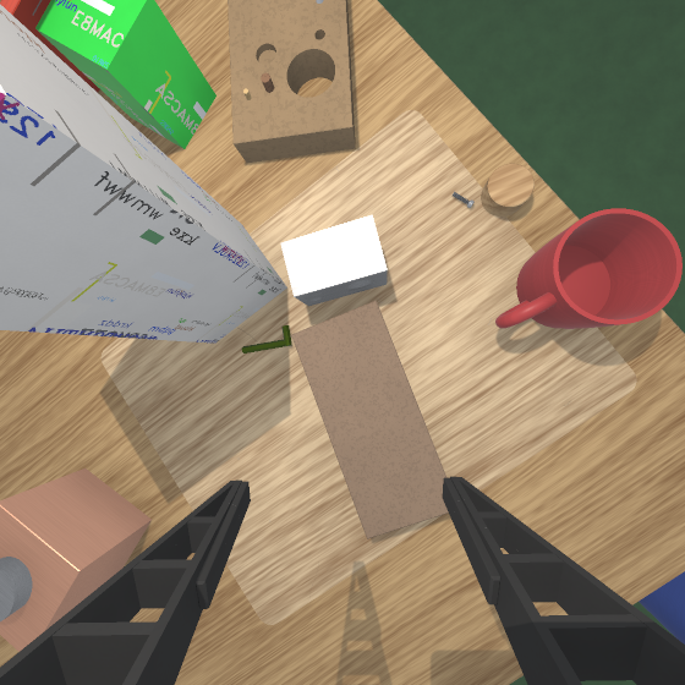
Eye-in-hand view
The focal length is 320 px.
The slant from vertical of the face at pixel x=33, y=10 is 28°.
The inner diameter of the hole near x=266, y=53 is 18 mm.
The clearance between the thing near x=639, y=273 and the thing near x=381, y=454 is 76 mm.
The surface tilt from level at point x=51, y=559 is 1°.
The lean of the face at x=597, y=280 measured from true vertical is 90°.
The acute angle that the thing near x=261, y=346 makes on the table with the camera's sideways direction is 9°.
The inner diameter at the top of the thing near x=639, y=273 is 68 mm.
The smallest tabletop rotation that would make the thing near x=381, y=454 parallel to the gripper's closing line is 70°.
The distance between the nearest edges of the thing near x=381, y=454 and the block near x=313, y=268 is 15 mm.
